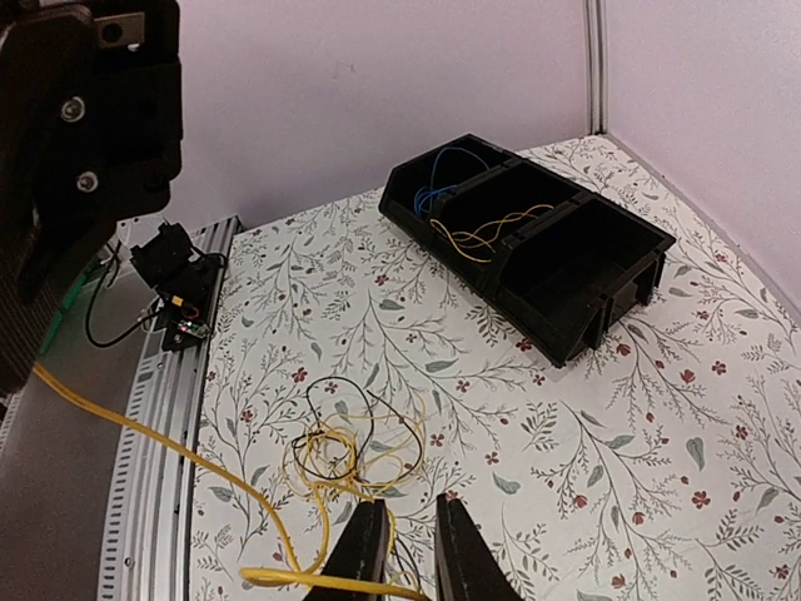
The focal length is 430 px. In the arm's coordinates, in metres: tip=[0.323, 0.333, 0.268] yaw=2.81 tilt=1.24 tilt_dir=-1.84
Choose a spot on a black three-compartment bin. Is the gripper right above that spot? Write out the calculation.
Black three-compartment bin: at (548, 251)
Going straight down, the gripper lands at: (475, 597)
Error right in the image ~ 0.124 m
Error up in the image ~ 0.327 m
Image right, in the arm's axes = (cos(yaw), sin(yaw)) = (cos(2.81), sin(2.81)) = (-0.946, 0.326)
Image up, in the arm's axes = (-sin(yaw), cos(yaw)) = (-0.326, -0.946)
Move = error right * image right + error up * image up = 0.124 * (-0.946, 0.326) + 0.327 * (-0.326, -0.946) = (-0.224, -0.269) m
Target = tip + move = (0.323, 0.333) + (-0.224, -0.269) = (0.099, 0.064) m
Distance to move = sqrt((-0.224)**2 + (-0.269)**2) = 0.350 m
Lined up (within 0.02 m)? 0.350 >= 0.02, so no
